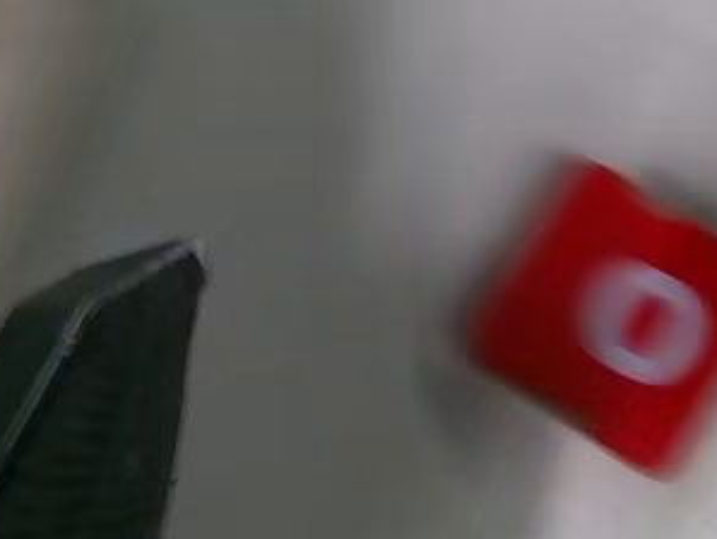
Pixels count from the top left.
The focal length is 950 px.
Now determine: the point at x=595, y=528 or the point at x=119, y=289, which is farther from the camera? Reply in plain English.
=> The point at x=595, y=528, it's more distant.
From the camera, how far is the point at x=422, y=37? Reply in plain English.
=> Looks like 14.4 cm.
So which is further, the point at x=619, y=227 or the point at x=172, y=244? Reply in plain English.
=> That would be the point at x=619, y=227.
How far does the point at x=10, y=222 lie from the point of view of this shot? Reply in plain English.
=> Somewhere near 13.6 cm.
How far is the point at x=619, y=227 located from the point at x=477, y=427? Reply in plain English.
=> Best guess: 3.5 cm.
